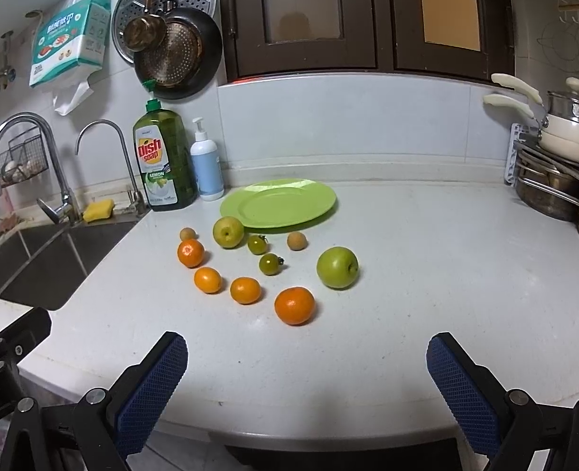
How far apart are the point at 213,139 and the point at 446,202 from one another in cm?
54.9

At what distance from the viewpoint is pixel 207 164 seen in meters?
0.603

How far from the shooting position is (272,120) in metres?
0.634

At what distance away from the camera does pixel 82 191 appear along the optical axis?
76.5 centimetres

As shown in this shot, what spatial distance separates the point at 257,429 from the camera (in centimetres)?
20.4

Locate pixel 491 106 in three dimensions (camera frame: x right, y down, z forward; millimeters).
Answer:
(487, -324, 539)

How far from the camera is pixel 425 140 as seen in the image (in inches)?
24.23

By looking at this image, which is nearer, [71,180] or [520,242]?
[520,242]

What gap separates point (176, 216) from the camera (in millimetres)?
593

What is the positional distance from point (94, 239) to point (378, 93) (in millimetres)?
817

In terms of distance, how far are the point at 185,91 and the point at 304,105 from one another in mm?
278

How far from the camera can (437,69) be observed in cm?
57.5

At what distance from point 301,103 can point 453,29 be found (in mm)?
458

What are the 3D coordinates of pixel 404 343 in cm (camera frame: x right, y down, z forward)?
(11.6, 10.9, 26.7)

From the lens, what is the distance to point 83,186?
761 millimetres

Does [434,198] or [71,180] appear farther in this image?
[71,180]

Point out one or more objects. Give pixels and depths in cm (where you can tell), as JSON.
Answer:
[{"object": "green apple", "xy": [337, 268], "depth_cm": 33.0}, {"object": "empty green plate", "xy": [278, 204], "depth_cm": 57.9}, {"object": "yellow-green pear", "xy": [228, 232], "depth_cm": 43.9}, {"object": "double steel sink", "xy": [44, 262]}]

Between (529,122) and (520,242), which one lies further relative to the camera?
(529,122)
